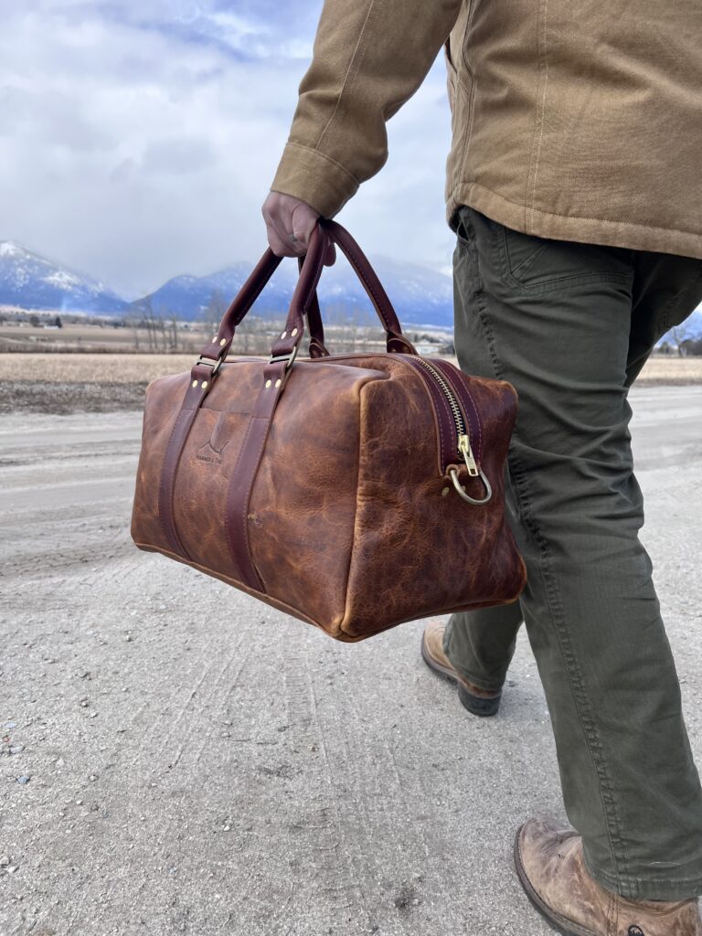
Input: Give me the depth of the leather handle pair at (x=309, y=297).
A: 50.0 centimeters B: 103.8 centimeters
Output: B
Input: In this picture, how far from the camera is point (x=349, y=125)?
A: 166.9 centimeters B: 94.3 centimeters C: 522.2 centimeters D: 295.2 centimeters
Output: B
Input: The brown leather work boot at (x=446, y=669) is further than point (x=558, y=335) by how much?
A: 27.5 centimeters B: 14.7 centimeters C: 7.9 centimeters D: 51.2 centimeters
Output: D
Input: Say whether the jacket cuff is located less than 60 centimeters from the camera that shot this.
A: No B: Yes
Output: A
Input: checking depth order, the leather duffel bag or point (x=128, y=758) nearer the camera?
A: point (x=128, y=758) B: the leather duffel bag
Output: B
Input: What's the distance from my viewpoint to point (x=373, y=37)?
A: 90.7 centimeters B: 185.5 centimeters C: 379.2 centimeters D: 44.4 centimeters
Output: A
